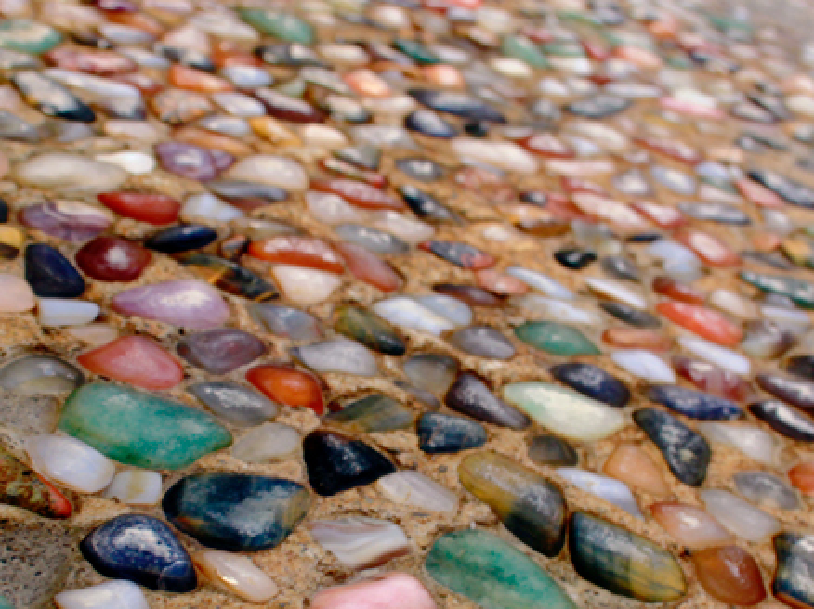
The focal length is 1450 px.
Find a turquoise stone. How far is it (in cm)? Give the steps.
Position in the image: (142, 427)
Opposite edges: (64, 409), (229, 446)
Apparent size = √((229 - 64)² + (446 - 409)²) = 169 px
Real size ≈ 3.2 cm
Depth = focal length × real size / apparent size = 1450 × 3.2 / 169 = 27.5 cm
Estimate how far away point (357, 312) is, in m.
0.323
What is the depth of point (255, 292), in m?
0.318
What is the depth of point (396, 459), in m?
0.284
